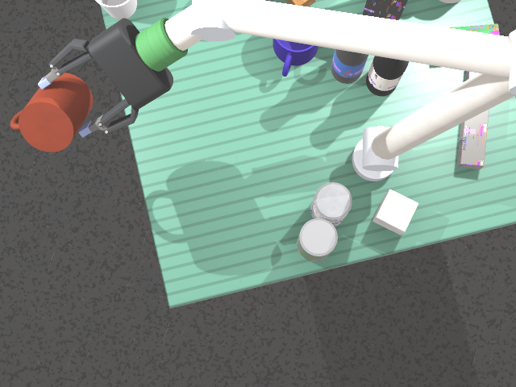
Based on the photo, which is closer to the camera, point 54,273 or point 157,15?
point 157,15

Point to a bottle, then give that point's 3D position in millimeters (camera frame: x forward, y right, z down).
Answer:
(384, 75), at (1627, 222, -207)

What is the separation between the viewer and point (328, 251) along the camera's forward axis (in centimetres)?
159.5

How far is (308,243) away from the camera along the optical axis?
159.6cm

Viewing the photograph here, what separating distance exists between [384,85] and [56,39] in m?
1.120

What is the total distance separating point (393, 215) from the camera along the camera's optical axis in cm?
166.7

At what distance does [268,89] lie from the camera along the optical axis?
69.39 inches

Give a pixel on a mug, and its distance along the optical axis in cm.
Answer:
[55,114], 136.5 cm

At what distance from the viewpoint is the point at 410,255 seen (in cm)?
238.2

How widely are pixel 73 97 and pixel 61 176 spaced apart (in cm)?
104.8

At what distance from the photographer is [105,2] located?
69.80 inches

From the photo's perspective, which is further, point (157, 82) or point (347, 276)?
point (347, 276)

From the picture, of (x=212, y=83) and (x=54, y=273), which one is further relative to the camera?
(x=54, y=273)

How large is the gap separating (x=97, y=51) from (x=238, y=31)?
0.210 meters

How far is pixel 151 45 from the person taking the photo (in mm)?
1311

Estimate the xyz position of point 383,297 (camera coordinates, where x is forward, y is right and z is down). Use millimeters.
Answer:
(2366, 319, 264)

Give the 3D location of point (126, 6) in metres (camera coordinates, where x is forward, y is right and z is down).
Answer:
(1.708, -0.241, -0.343)

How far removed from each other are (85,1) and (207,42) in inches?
32.70

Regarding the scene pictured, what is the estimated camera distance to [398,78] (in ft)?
5.432
